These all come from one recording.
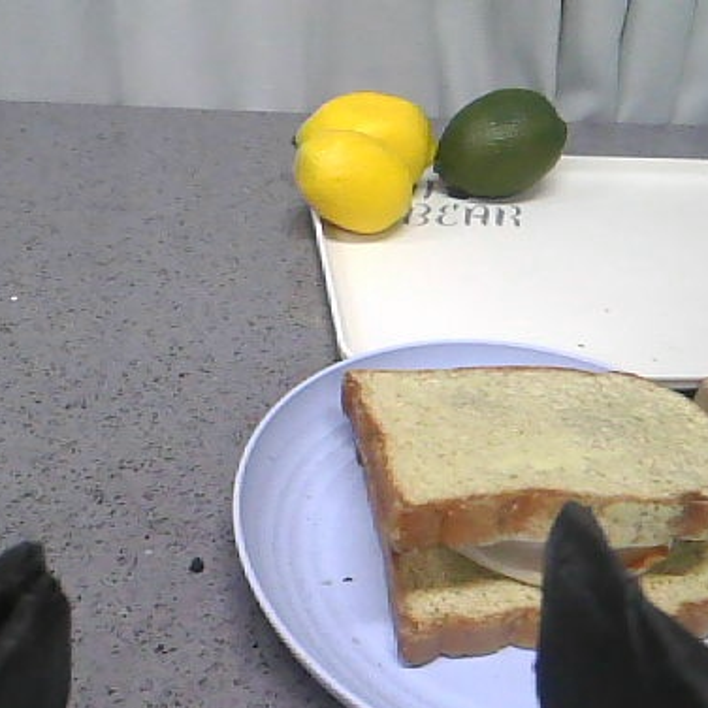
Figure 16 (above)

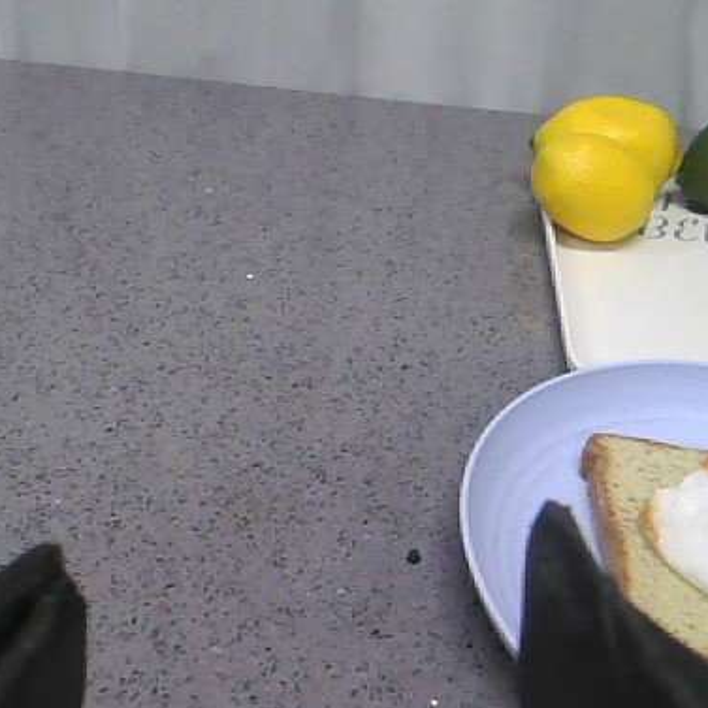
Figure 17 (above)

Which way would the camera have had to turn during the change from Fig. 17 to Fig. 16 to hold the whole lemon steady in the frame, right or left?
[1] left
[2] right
1

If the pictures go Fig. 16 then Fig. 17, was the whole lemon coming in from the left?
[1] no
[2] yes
2

